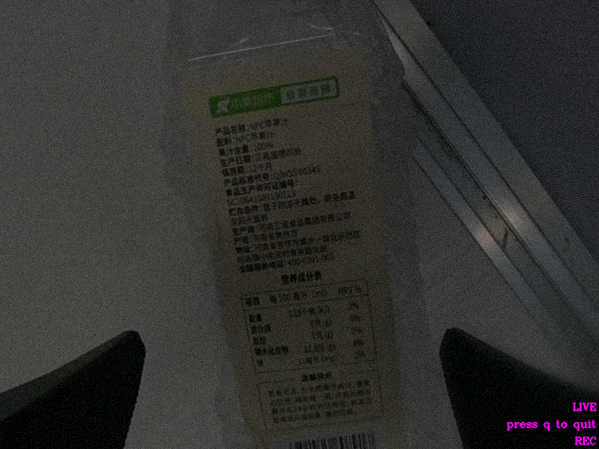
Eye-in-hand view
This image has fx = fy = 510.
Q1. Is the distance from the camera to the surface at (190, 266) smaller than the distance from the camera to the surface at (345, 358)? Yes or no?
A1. No.

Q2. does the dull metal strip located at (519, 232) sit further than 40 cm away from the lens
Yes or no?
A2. No.

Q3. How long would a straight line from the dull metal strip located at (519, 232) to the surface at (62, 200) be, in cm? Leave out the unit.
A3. 20.5

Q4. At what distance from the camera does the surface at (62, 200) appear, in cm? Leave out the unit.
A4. 23.0

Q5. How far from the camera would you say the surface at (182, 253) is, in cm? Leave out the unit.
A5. 23.2

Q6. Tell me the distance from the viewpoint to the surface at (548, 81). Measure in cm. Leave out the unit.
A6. 20.9

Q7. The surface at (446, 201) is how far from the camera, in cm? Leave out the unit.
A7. 22.5

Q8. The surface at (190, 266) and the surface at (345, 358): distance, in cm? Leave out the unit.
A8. 10.8

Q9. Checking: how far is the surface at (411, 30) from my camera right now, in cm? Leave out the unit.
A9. 21.3

